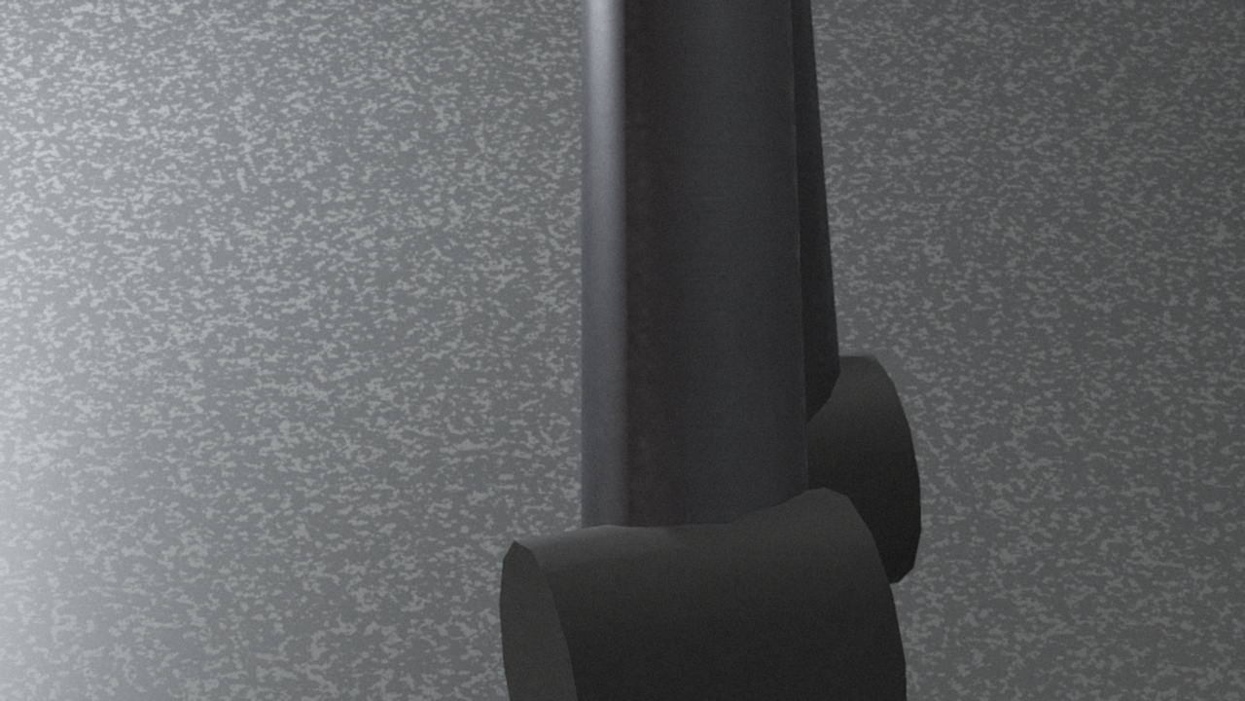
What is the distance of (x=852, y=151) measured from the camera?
1532 mm

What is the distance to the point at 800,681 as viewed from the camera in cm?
79.3

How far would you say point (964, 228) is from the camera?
4.842 ft

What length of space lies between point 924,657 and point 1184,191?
14.51 inches

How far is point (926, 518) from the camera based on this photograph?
1.292 m

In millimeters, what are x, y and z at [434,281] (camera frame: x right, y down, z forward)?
(-80, -29, 1431)

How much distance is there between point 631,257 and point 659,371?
0.035 meters

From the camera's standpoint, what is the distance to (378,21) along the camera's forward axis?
163.2 centimetres

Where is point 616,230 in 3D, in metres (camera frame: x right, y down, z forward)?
(-0.002, -0.031, 0.860)

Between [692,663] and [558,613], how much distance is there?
0.109ft

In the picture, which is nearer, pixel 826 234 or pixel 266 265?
pixel 826 234

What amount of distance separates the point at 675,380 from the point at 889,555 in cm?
22.5

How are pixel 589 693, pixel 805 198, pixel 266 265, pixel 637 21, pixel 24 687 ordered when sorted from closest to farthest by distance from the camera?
pixel 589 693, pixel 637 21, pixel 805 198, pixel 24 687, pixel 266 265

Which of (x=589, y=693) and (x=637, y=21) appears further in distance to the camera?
(x=637, y=21)

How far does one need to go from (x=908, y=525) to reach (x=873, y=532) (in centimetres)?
1.1

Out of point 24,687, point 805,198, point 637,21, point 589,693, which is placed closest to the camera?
point 589,693

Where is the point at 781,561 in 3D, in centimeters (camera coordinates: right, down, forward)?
(3.8, 5.0, 80.2)

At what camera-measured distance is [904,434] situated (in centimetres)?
102.9

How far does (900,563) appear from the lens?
1.042m

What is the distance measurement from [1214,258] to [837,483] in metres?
0.483

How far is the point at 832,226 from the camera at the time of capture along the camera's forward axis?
4.840 ft

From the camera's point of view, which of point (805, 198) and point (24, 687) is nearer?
point (805, 198)

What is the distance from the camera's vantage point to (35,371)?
1.368m
